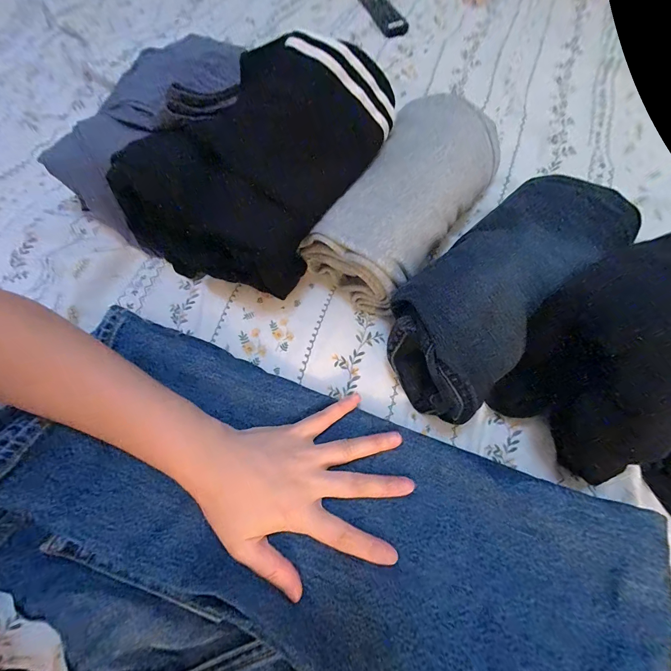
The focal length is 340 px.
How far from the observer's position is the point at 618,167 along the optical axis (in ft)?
1.44

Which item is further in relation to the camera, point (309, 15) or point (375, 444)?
point (309, 15)

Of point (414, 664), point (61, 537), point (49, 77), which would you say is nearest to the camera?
point (414, 664)

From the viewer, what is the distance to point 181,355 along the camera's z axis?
308mm

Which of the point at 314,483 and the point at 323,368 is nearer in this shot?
the point at 314,483

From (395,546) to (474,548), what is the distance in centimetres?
5.8

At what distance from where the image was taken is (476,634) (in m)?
0.23

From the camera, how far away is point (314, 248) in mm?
342

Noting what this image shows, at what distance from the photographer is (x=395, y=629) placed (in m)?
0.23

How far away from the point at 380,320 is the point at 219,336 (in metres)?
0.17

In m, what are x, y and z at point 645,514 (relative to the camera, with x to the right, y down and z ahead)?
(0.211, 0.122, 0.231)

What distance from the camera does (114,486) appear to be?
26.4cm

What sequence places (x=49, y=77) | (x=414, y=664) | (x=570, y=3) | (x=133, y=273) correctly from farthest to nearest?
(x=570, y=3) → (x=49, y=77) → (x=133, y=273) → (x=414, y=664)

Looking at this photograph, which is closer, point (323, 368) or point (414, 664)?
point (414, 664)

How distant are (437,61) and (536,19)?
0.26m

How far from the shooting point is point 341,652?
22.2cm

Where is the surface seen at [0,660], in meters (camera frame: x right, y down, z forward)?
(-0.241, 0.234, 0.243)

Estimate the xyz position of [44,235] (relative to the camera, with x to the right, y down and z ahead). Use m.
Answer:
(-0.338, -0.116, 0.393)

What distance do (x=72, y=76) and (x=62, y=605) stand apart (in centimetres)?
74.6

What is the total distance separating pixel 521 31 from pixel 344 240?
62.2 centimetres

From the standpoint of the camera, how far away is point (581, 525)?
23.5 centimetres

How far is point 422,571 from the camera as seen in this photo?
0.25 metres

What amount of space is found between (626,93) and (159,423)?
0.77 m
